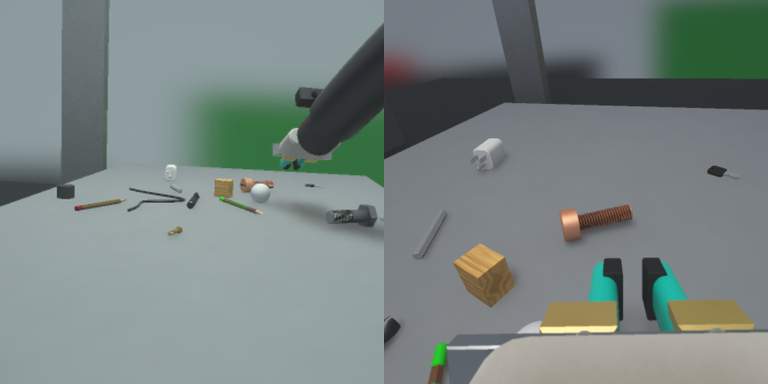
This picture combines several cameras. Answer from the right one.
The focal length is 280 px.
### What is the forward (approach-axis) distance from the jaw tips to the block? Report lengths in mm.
Approx. 59mm

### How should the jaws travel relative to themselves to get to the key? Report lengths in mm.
132mm right / 44mm up / 224mm forward

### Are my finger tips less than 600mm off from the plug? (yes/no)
Yes

